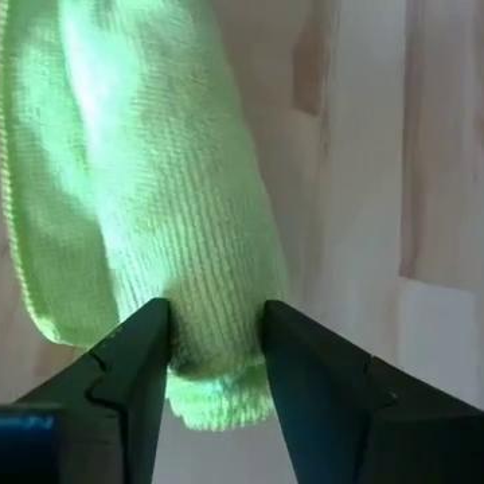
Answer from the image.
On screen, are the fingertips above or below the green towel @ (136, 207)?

below

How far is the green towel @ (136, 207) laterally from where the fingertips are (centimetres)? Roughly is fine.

left by 2

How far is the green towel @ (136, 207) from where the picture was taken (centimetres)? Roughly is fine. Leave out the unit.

11

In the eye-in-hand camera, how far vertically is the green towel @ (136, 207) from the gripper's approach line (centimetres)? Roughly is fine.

up by 3

